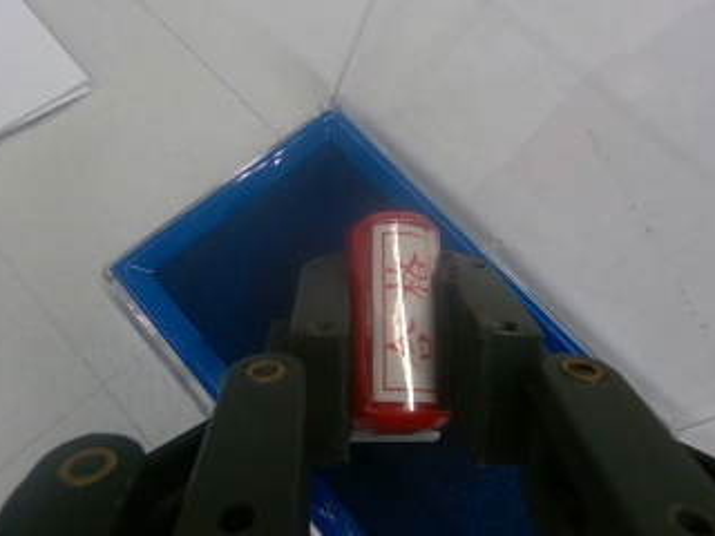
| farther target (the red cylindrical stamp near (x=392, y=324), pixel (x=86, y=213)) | pixel (x=86, y=213) |
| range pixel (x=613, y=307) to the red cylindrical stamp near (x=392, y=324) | 10.0 centimeters |
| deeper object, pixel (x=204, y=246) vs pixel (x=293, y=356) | pixel (x=204, y=246) |
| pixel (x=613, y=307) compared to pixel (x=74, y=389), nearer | pixel (x=74, y=389) |
